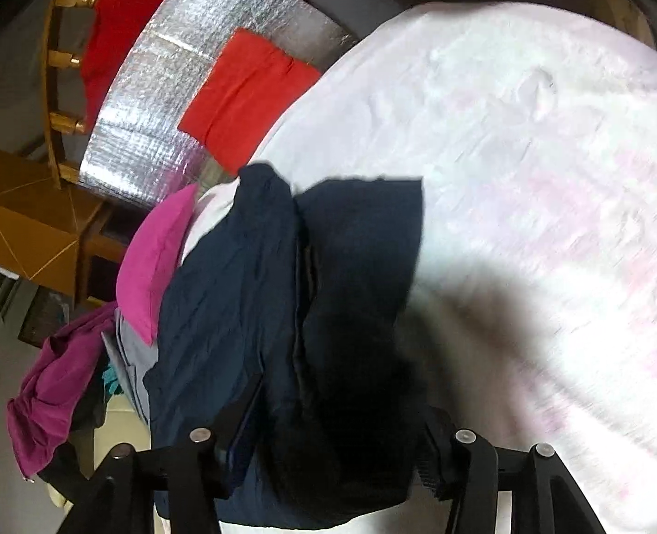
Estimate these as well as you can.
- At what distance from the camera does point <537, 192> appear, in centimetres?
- 11.4 centimetres
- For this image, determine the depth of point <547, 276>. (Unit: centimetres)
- 9.9 centimetres
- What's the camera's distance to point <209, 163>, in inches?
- 35.0 inches
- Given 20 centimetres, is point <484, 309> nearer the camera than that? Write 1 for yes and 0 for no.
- 1
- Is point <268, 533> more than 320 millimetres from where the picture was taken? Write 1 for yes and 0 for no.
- 0
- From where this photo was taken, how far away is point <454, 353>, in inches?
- 4.9 inches
